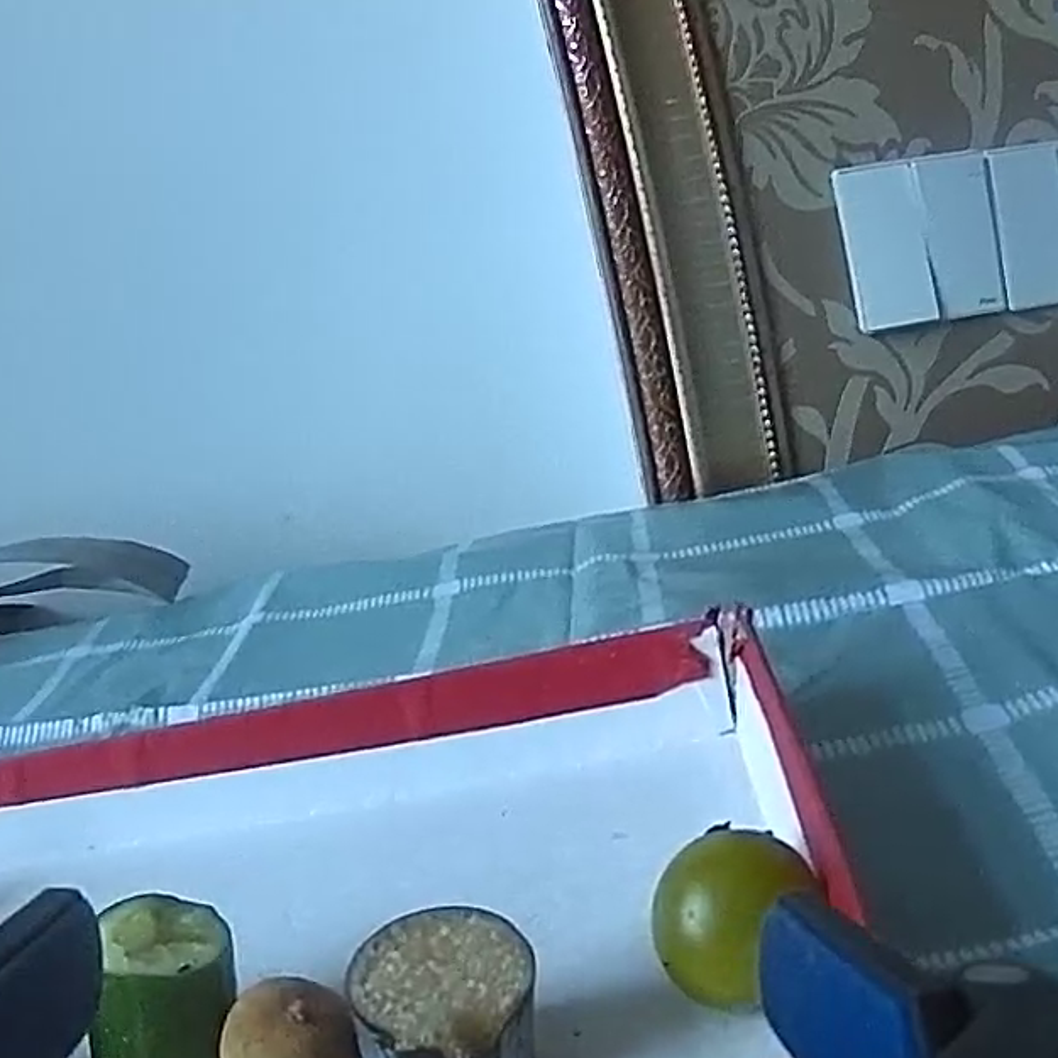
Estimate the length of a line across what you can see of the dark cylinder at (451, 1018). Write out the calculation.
Actual size ≈ 3.2 cm
Edge pixels: (359, 1037), (533, 1002)
Size in the image = √((533 − 359)² + (1037 − 1002)²) = 177 px
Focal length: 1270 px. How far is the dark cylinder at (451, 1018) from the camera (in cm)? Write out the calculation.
Distance from the camera = focal length × actual size / size in the image = 1270 × 3.2 / 177 = 23.0 cm
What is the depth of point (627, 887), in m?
0.293
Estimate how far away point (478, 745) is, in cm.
36.1
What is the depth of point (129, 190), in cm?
74.1
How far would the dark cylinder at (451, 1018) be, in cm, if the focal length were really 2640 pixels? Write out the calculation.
Distance from the camera = focal length × actual size / size in the image = 2640 × 3.2 / 177 = 47.7 cm
